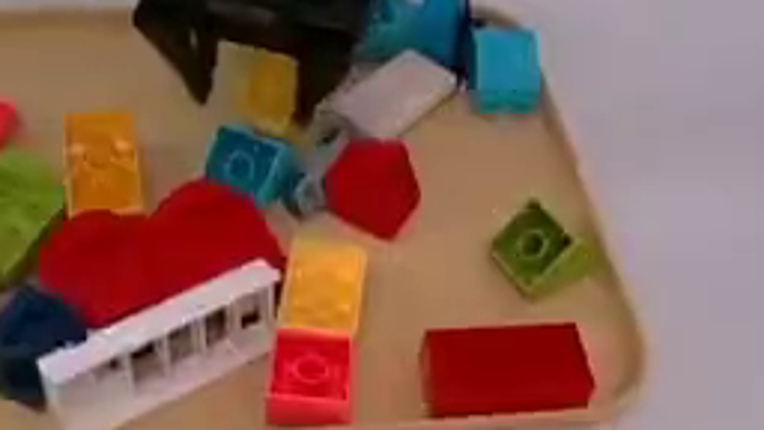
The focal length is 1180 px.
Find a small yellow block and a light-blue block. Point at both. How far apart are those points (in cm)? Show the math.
Small yellow block: pixel (323, 294), depth: about 47.9 cm
Light-blue block: pixel (508, 82), depth: about 58.7 cm
Difference across the image: about 13.4 cm
Depth difference = 58.7 - 47.9 = 10.8 cm
Straight-line distance = sqrt(difference across the image^2 + depth difference^2) = sqrt(13.4^2 + 10.8^2) = 17.2 cm
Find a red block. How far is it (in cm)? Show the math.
Pixel: (476, 368)
Edges: (422, 374), (589, 366)
Span in pixels = sqrt((589 - 422)^2 + (374 - 366)^2) = 167 px
True span: about 6.8 cm
Depth = focal length * true span / span in pixels = 1180 * 6.8 / 167 = 48.0 cm
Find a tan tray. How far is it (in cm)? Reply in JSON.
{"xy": [58, 61], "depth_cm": 59.3}
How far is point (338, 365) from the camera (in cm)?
46.7
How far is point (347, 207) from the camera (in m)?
0.531
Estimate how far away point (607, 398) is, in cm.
48.5
